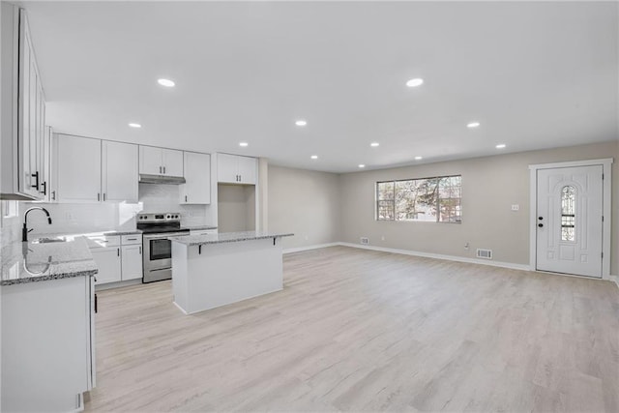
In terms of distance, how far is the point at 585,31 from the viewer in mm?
1767

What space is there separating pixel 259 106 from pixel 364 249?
601cm

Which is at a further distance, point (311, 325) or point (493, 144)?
point (493, 144)

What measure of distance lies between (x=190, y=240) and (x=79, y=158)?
8.43ft

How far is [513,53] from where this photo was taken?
6.59ft

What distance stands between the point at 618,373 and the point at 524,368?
0.68m

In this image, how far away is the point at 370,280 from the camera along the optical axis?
4.80 m

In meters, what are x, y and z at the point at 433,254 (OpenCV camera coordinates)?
(3.08, 1.20, 6.87)

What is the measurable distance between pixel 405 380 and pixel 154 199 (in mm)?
5056

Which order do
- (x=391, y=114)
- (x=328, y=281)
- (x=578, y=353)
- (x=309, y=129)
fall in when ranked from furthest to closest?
1. (x=328, y=281)
2. (x=309, y=129)
3. (x=391, y=114)
4. (x=578, y=353)

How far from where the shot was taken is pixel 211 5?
1536 millimetres

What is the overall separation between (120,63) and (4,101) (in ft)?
2.80

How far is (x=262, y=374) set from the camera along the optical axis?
2.14m

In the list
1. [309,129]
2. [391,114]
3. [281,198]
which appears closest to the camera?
[391,114]

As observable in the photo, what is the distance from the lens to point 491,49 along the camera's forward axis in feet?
6.41

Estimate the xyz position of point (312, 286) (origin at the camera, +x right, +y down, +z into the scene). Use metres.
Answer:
(0.05, 1.28, 4.42)

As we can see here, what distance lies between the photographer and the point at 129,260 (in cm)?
454

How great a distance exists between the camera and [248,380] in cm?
207

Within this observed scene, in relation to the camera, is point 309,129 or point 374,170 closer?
point 309,129

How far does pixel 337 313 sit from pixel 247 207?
12.8ft

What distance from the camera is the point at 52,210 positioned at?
4.39m

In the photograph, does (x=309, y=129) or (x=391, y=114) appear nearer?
(x=391, y=114)

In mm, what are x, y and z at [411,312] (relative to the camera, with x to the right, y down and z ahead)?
(1237, 1290, 3357)
